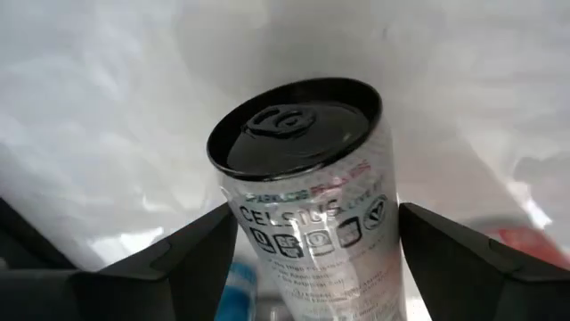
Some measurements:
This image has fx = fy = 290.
(1) the black-topped can less than 7 centimeters from the end effector fingertips
Yes or no?
Solution: yes
